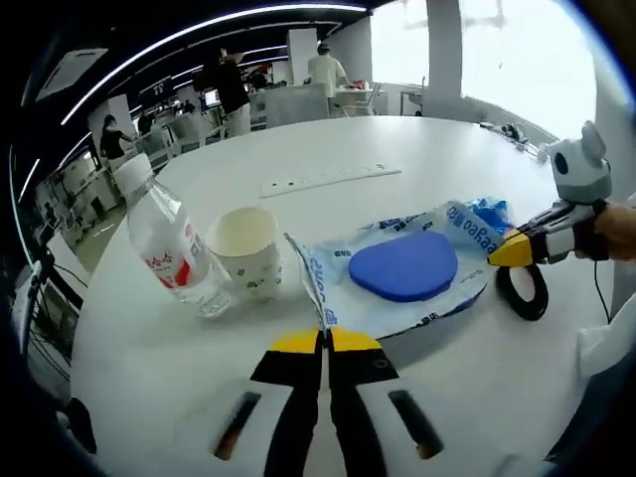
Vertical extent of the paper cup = 3 inches.
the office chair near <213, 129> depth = 80 inches.
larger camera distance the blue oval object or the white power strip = The white power strip.
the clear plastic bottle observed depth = 5 inches.
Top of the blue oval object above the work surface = 2 inches.
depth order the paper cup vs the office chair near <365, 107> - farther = The office chair.
